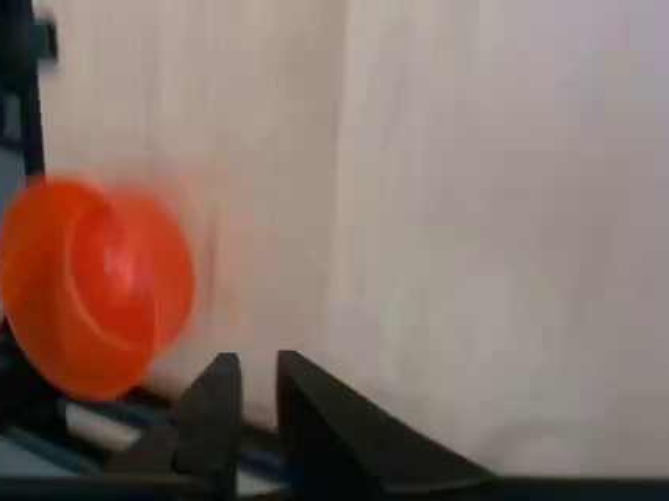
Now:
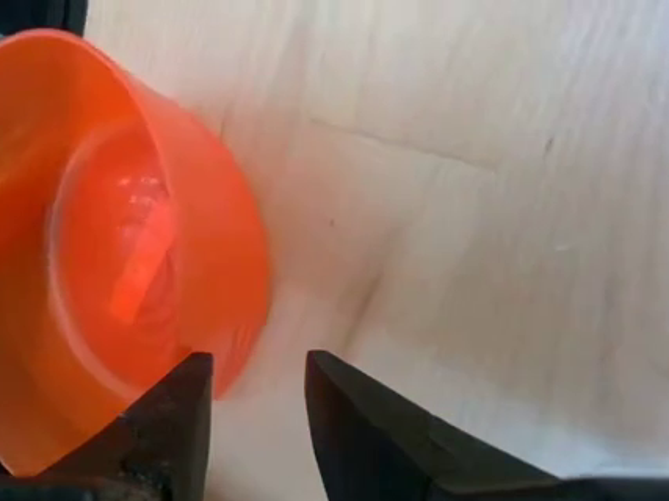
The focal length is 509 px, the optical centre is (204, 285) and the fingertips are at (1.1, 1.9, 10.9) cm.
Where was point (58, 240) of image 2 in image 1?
[70, 270]
